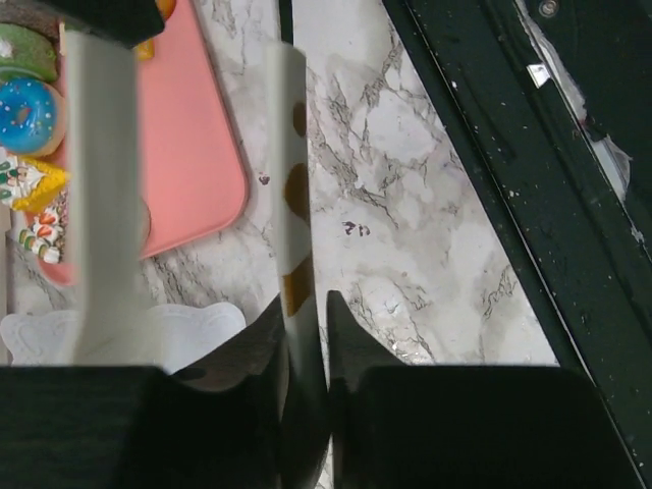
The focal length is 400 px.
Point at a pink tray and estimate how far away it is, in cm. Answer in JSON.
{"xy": [194, 175], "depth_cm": 33.3}
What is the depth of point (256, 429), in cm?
6.7
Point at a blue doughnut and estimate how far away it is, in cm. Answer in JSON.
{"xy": [28, 104], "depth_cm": 34.0}
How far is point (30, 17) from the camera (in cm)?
33.8
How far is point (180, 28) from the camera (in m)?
0.332
